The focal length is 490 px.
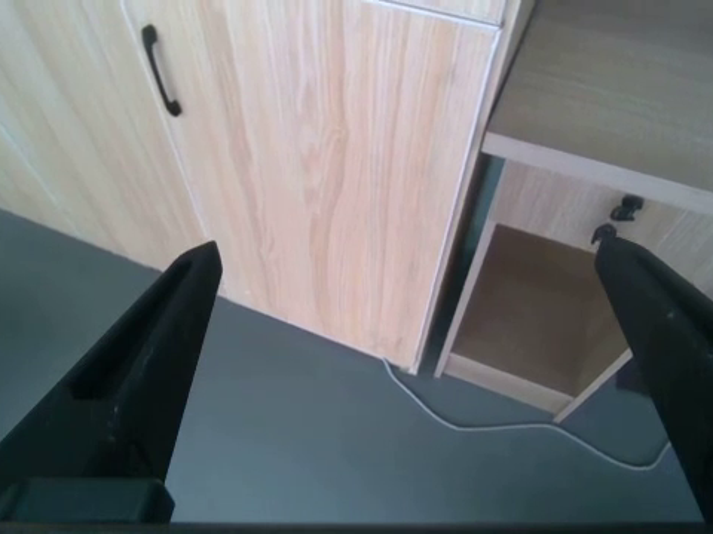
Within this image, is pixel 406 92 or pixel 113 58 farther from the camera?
pixel 113 58

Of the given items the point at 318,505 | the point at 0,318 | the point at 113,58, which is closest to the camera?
the point at 113,58

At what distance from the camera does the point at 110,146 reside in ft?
2.75

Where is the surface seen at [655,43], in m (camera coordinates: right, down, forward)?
(0.394, -0.295, 0.645)

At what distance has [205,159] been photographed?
0.76 metres

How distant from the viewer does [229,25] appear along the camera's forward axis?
56.0 centimetres

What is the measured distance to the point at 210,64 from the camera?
2.014 ft

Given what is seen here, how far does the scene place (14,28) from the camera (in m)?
0.71

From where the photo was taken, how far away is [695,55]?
0.63 metres

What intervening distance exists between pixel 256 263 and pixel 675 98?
0.71m

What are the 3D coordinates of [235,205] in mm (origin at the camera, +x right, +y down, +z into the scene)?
(-205, -102, 827)

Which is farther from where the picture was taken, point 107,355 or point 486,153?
point 486,153

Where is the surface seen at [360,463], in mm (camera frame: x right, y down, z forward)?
(6, 414, 1013)

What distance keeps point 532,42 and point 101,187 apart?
0.81 m

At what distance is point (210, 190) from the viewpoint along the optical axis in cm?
82.2

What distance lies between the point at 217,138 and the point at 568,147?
1.547 feet

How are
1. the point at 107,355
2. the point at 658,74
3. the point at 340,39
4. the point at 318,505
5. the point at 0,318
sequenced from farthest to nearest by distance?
the point at 0,318, the point at 318,505, the point at 658,74, the point at 340,39, the point at 107,355

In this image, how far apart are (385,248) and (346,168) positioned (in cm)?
15.5

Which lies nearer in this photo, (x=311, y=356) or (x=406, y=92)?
(x=406, y=92)

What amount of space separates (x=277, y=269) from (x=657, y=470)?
89.8cm

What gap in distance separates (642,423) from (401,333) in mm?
609

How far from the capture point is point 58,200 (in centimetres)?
108.5

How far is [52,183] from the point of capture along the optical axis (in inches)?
40.79
